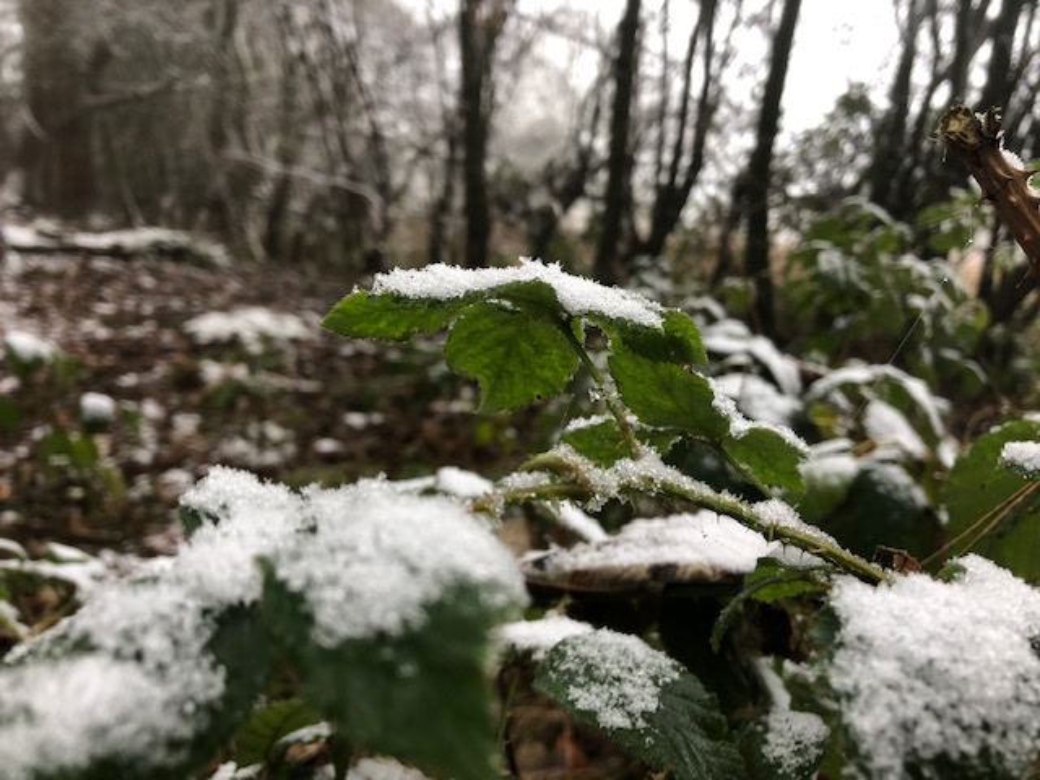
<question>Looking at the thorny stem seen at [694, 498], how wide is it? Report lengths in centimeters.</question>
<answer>0.5 cm</answer>
